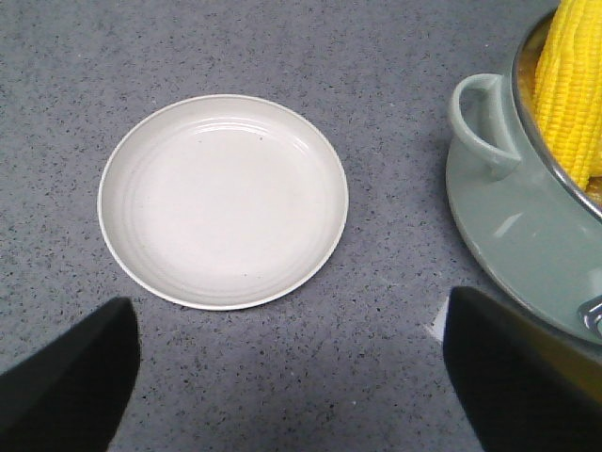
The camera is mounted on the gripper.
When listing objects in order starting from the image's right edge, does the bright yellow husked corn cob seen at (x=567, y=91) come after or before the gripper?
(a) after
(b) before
b

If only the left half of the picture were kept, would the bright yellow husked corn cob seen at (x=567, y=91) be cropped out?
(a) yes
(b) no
a

